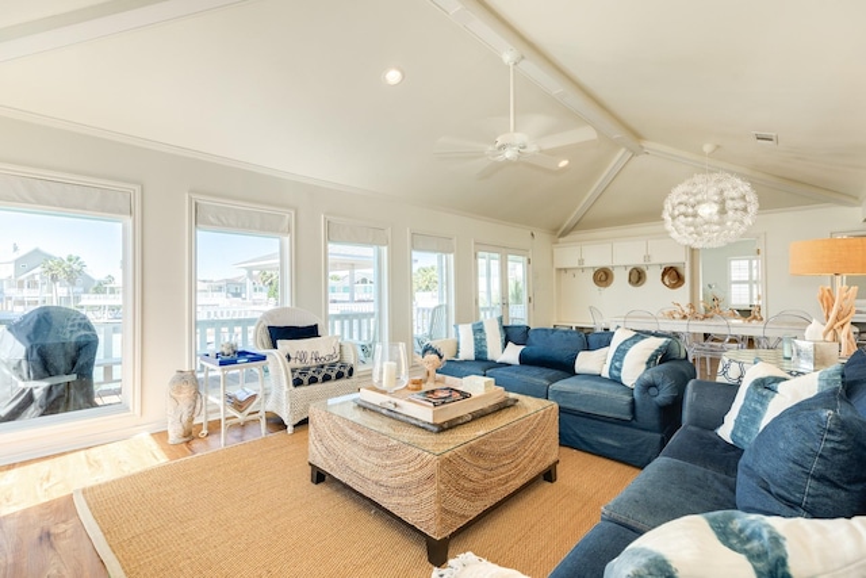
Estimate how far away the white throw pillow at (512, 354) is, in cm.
391.6
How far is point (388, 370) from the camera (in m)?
2.36
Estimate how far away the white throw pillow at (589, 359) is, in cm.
335.4
